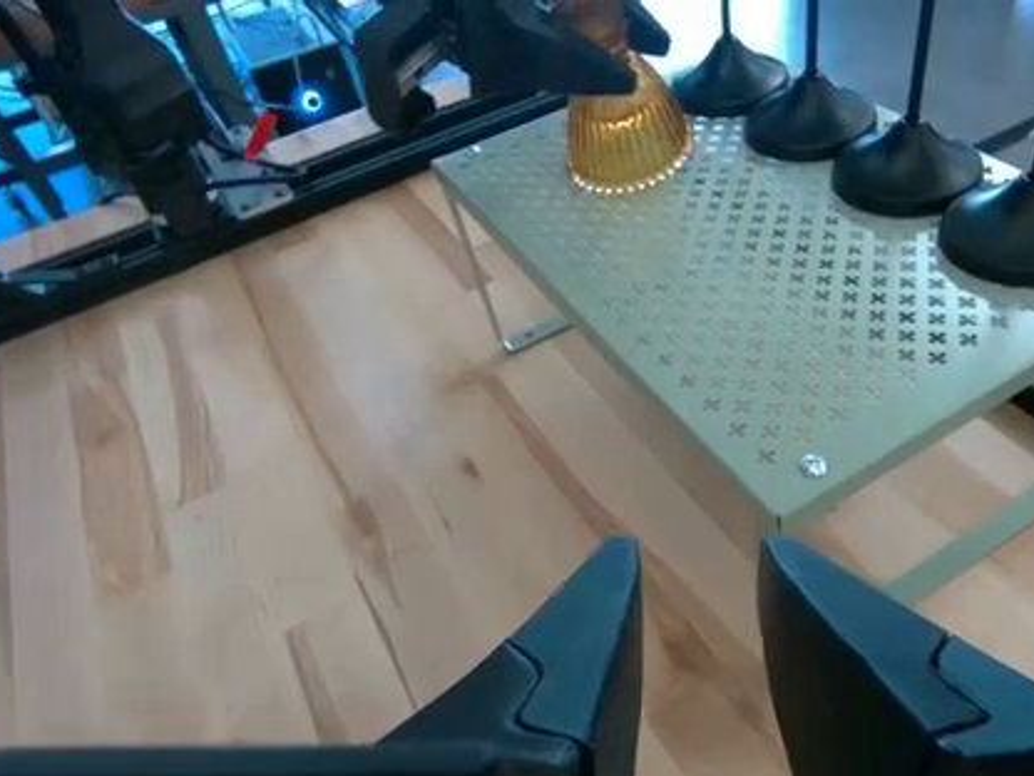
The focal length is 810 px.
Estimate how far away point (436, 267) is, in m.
0.631
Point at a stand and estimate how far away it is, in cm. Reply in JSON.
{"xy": [806, 123], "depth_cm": 40.2}
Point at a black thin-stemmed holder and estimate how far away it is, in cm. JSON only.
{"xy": [1027, 235], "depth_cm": 31.6}
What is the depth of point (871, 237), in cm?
35.3
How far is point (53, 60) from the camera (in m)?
0.567
